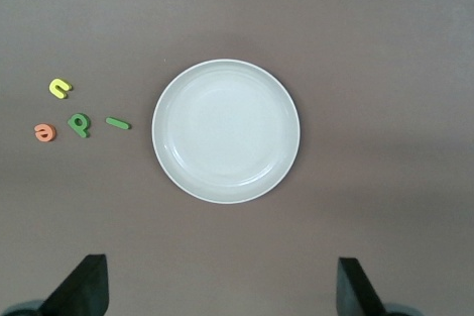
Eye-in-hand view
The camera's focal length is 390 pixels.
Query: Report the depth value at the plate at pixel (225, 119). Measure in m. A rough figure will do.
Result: 0.54 m
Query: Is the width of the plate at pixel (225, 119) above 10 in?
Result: no
